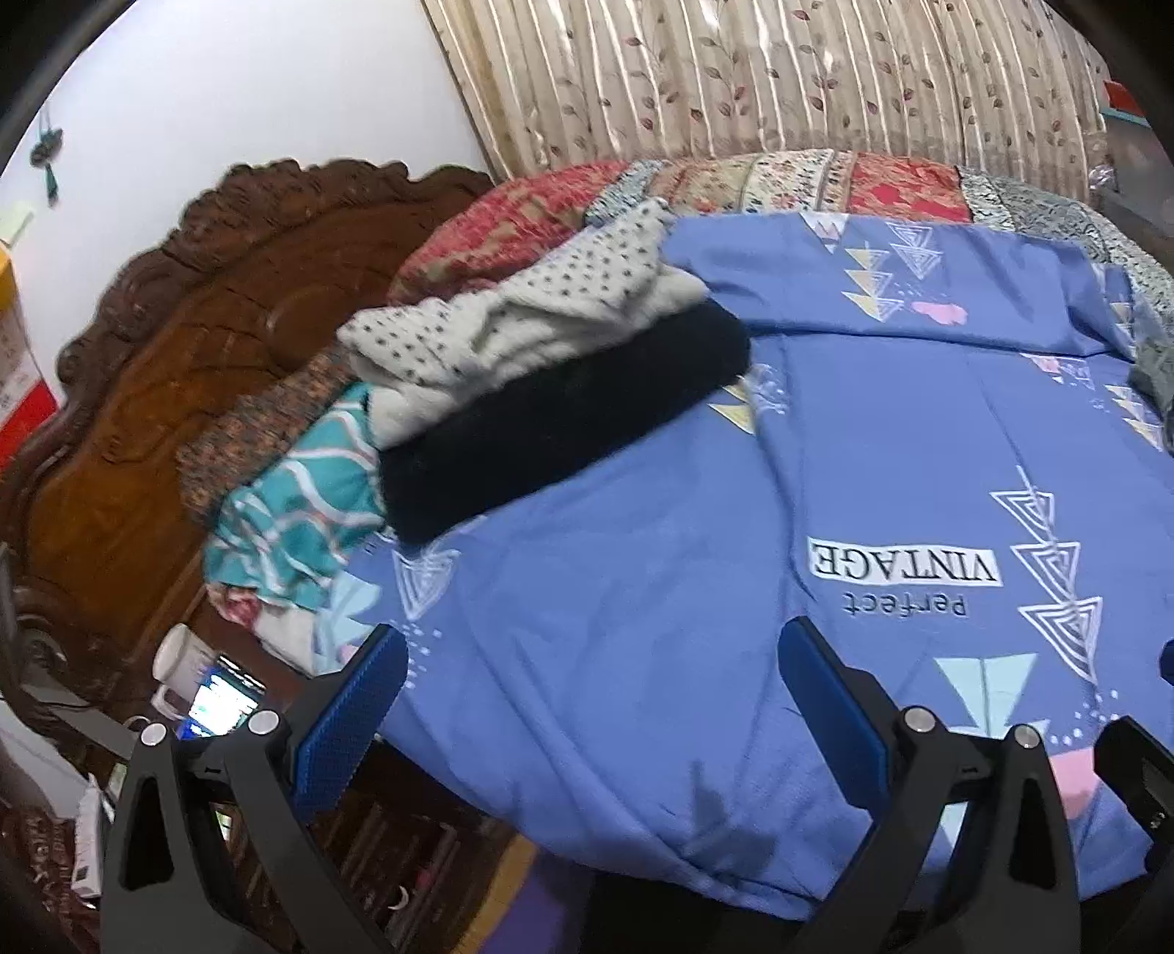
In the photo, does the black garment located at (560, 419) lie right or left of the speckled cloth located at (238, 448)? right
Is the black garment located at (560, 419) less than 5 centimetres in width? No
